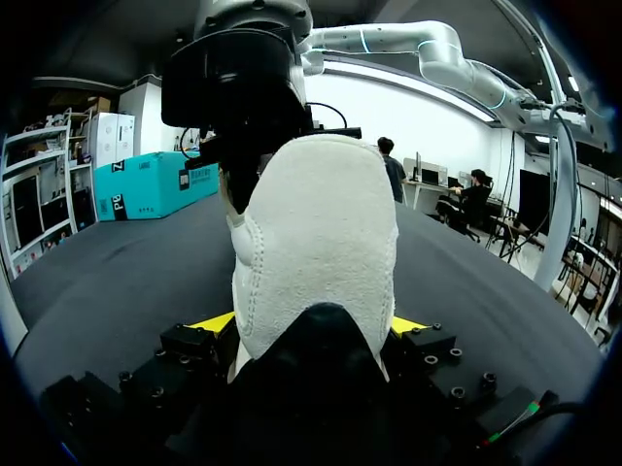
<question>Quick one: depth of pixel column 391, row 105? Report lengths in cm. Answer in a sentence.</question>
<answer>Seen from the camera, pixel column 391, row 105 lies at a depth of 272.6 cm.</answer>
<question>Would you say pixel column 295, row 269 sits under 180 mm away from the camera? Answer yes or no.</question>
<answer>Yes</answer>
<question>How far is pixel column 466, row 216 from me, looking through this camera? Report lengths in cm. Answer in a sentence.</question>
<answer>In camera coordinates, pixel column 466, row 216 has a depth of 247.3 cm.</answer>
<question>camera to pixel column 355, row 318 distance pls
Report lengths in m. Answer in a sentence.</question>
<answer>The depth of pixel column 355, row 318 is 0.071 m.</answer>
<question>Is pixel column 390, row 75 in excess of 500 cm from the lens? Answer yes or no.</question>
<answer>No</answer>
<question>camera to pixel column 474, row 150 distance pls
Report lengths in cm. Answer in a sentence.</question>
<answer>In camera coordinates, pixel column 474, row 150 has a depth of 291.1 cm.</answer>
